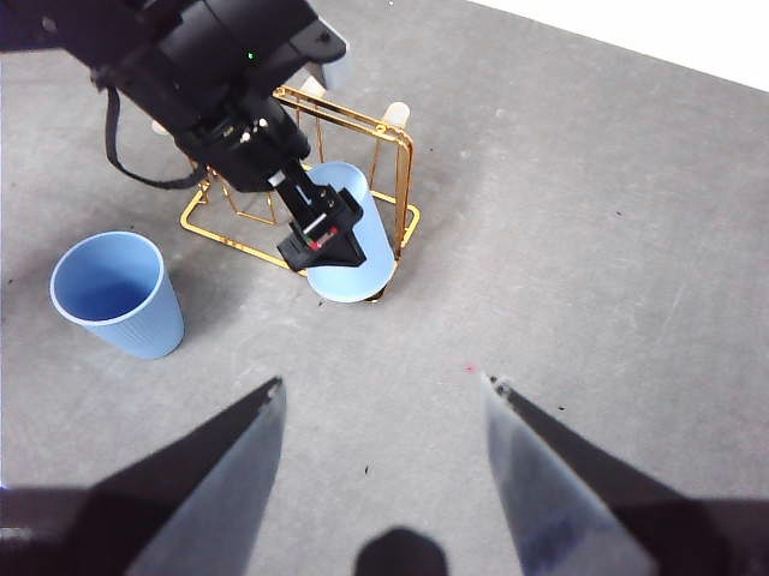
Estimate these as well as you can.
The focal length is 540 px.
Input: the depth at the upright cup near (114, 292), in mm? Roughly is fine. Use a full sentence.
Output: The distance between the lens and the upright cup near (114, 292) is 480 millimeters.
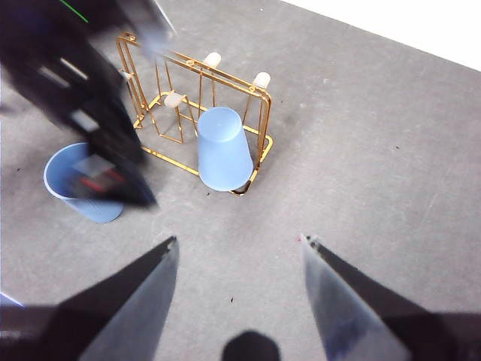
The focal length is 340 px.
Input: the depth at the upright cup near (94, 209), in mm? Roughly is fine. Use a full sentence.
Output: The distance between the lens and the upright cup near (94, 209) is 448 millimeters.
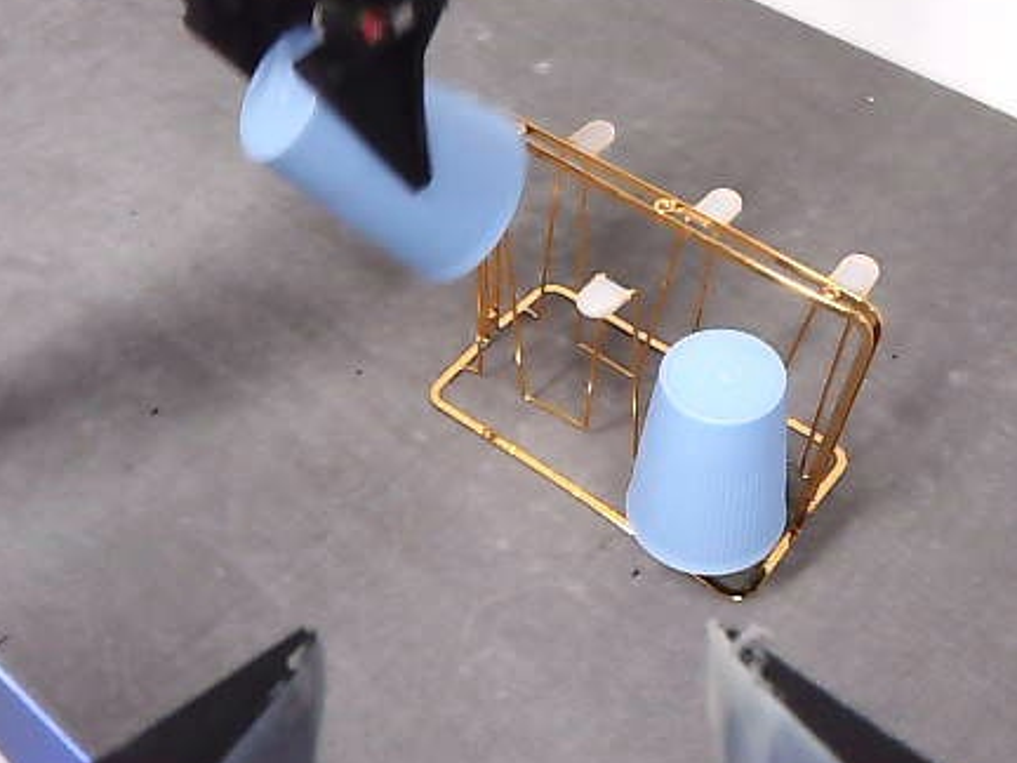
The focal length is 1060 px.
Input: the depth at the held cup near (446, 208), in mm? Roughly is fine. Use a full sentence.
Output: The distance between the lens and the held cup near (446, 208) is 474 millimeters.
